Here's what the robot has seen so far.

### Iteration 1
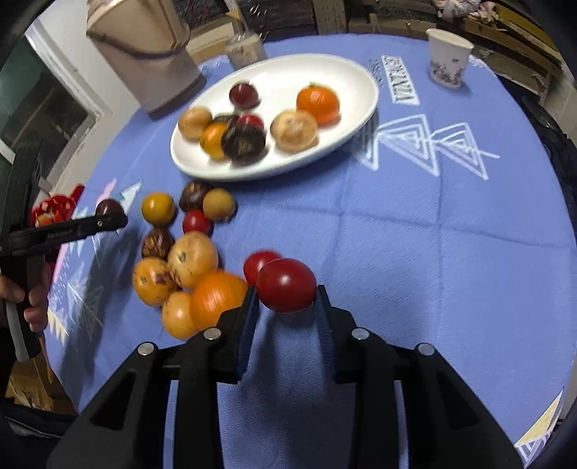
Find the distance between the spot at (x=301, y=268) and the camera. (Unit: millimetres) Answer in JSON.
{"estimate_mm": 116}
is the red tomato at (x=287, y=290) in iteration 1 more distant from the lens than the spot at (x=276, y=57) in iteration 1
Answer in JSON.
{"estimate": false}

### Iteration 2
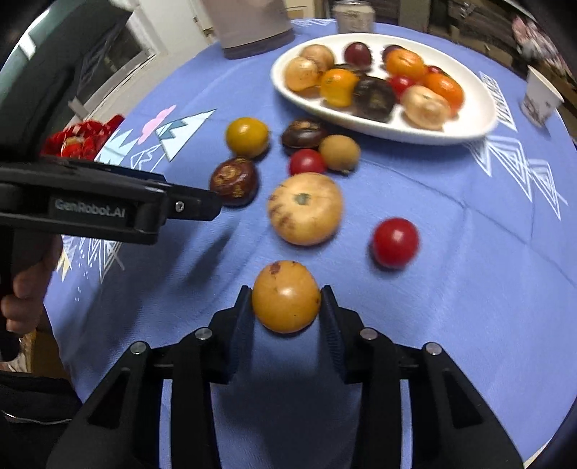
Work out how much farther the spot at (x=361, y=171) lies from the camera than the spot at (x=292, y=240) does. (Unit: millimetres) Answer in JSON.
{"estimate_mm": 28}
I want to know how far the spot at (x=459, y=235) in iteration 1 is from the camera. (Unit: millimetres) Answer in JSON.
{"estimate_mm": 136}

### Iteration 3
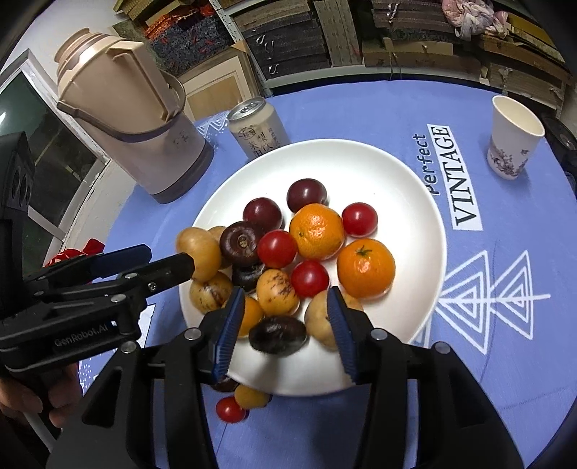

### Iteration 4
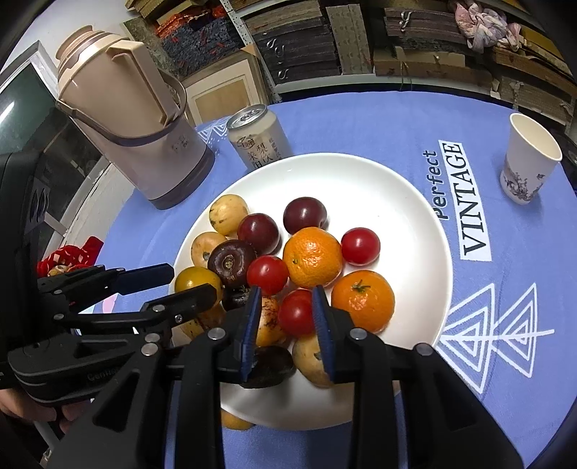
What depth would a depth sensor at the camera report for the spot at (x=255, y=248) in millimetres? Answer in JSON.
{"estimate_mm": 196}
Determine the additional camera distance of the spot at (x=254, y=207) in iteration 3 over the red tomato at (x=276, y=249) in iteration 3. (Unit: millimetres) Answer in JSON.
{"estimate_mm": 43}

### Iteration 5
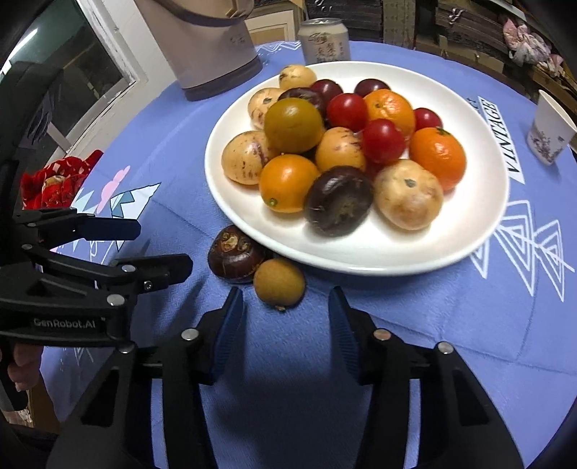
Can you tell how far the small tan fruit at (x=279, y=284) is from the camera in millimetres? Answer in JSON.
{"estimate_mm": 115}
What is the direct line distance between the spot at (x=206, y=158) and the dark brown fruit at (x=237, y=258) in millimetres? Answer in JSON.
{"estimate_mm": 86}
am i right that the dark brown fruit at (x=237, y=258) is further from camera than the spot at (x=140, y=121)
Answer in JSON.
{"estimate": false}
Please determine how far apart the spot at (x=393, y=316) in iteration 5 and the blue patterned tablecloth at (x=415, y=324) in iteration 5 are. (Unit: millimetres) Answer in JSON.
{"estimate_mm": 15}
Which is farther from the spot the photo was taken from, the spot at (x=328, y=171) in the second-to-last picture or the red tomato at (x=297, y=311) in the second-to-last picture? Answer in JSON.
{"estimate": "spot at (x=328, y=171) in the second-to-last picture"}
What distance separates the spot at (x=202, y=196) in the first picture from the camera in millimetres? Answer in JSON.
{"estimate_mm": 196}
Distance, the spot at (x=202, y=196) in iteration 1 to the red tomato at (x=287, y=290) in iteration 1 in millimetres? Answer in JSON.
{"estimate_mm": 134}
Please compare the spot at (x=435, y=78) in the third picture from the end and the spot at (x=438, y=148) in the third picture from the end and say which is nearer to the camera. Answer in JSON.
{"estimate": "spot at (x=438, y=148) in the third picture from the end"}
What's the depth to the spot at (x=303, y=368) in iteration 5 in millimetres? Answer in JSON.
{"estimate_mm": 112}
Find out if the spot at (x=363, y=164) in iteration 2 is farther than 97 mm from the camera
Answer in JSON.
{"estimate": true}
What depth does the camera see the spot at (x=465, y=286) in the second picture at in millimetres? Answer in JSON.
{"estimate_mm": 108}
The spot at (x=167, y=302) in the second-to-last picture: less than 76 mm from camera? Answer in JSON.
{"estimate": false}
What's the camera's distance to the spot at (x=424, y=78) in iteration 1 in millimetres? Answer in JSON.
{"estimate_mm": 220}
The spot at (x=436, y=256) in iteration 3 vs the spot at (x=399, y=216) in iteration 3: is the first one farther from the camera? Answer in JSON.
{"estimate": false}
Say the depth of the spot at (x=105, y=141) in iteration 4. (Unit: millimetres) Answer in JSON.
{"estimate_mm": 220}
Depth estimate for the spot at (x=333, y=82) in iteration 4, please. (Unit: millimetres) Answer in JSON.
{"estimate_mm": 927}
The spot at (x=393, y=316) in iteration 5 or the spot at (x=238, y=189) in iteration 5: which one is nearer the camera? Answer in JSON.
{"estimate": "spot at (x=393, y=316) in iteration 5"}
